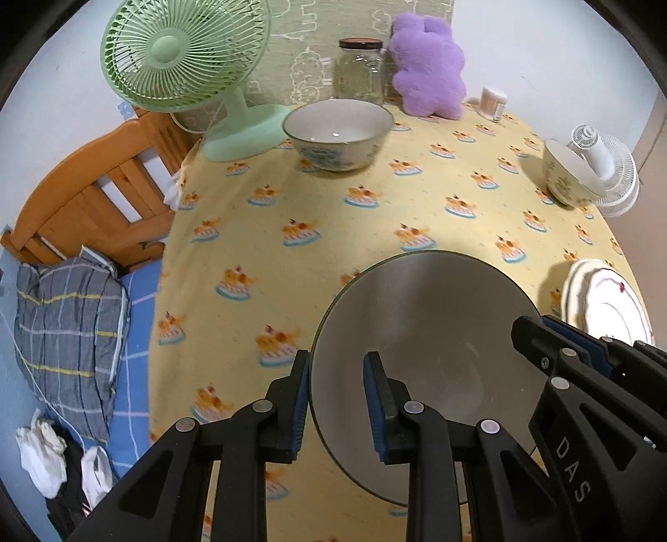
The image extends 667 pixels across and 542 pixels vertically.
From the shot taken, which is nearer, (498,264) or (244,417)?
(244,417)

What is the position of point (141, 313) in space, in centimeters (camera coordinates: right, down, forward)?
(-53.1, 6.0, 54.9)

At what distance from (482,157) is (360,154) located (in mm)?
224

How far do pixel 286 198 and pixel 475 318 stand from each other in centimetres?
23.5

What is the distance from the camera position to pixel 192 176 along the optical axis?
318 mm

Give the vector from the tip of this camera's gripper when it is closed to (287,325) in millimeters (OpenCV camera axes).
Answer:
(-40, -6, 82)

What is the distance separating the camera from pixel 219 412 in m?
0.18

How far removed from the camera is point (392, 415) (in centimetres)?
7.3

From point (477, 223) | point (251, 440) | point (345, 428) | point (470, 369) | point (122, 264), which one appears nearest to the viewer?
point (251, 440)

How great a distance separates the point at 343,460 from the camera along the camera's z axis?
0.09 metres

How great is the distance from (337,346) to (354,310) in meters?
0.02

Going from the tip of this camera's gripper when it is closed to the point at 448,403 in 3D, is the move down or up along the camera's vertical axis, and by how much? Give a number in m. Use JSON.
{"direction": "down", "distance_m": 0.032}

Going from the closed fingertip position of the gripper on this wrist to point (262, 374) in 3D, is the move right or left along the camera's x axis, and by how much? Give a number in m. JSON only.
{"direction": "left", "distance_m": 0.059}

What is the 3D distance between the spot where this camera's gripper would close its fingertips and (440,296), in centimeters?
6.6

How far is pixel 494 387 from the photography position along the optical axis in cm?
12.2

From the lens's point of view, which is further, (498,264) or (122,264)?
(122,264)

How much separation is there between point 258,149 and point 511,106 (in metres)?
0.63

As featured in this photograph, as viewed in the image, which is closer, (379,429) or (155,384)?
(379,429)

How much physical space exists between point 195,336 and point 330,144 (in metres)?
0.22

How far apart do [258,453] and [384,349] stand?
9.1 centimetres

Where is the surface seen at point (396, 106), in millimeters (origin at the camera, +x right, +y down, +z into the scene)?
(114, -350, 384)

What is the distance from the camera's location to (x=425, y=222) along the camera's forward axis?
253 mm

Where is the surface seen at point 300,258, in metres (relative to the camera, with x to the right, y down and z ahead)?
(-0.034, -0.031, 0.241)

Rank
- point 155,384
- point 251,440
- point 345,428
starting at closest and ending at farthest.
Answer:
point 251,440
point 345,428
point 155,384

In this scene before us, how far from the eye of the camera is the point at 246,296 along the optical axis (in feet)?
0.74

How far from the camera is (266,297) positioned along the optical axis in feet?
0.74

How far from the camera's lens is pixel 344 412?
10.9 cm
